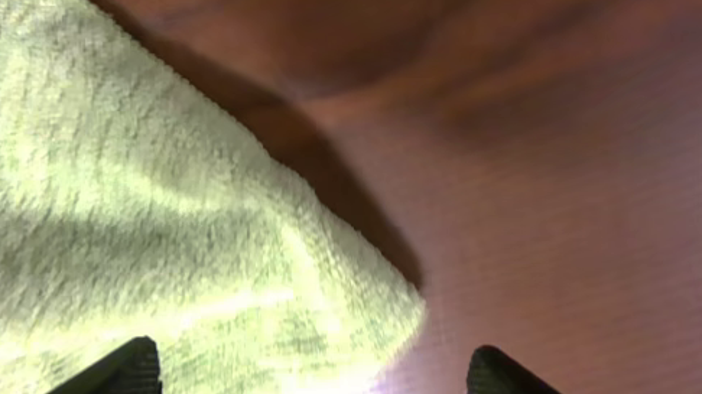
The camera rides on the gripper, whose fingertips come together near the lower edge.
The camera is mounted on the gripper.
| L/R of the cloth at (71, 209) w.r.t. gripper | Left |
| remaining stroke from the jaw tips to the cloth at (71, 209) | 52 millimeters |
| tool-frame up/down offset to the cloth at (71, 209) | Up: 13 millimeters |
